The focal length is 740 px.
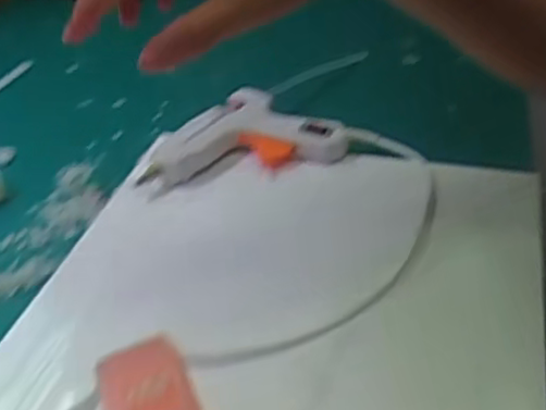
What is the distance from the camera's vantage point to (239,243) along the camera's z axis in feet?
1.602

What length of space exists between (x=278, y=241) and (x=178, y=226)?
2.68 inches

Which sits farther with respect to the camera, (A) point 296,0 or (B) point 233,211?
(B) point 233,211

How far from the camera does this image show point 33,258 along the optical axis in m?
0.495

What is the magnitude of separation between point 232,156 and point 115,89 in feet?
0.553

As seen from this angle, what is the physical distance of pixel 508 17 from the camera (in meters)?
0.376

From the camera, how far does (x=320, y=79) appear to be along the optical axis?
0.669 meters

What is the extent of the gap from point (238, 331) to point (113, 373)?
0.158 m

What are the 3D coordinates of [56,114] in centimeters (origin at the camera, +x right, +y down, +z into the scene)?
(-19.1, -8.0, 66.9)

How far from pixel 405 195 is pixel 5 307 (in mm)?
270

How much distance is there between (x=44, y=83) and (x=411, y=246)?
15.79 inches

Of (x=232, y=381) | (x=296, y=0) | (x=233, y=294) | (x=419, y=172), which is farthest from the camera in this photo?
(x=419, y=172)

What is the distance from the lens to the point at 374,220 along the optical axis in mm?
501

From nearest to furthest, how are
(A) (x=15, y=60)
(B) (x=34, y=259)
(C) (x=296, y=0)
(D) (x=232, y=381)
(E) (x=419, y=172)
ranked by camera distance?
1. (C) (x=296, y=0)
2. (D) (x=232, y=381)
3. (B) (x=34, y=259)
4. (E) (x=419, y=172)
5. (A) (x=15, y=60)

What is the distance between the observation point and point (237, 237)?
493mm

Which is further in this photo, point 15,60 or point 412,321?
point 15,60

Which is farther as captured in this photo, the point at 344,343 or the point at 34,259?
the point at 34,259

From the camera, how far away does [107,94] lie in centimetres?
68.0

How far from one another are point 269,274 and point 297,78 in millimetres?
243

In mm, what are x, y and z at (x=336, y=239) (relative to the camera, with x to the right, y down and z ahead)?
(42, 23, 487)

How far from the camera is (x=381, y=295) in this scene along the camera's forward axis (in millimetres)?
440

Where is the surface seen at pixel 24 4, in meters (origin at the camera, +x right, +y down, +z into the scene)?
(-0.271, -0.219, 0.830)

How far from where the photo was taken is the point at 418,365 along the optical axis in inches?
15.75
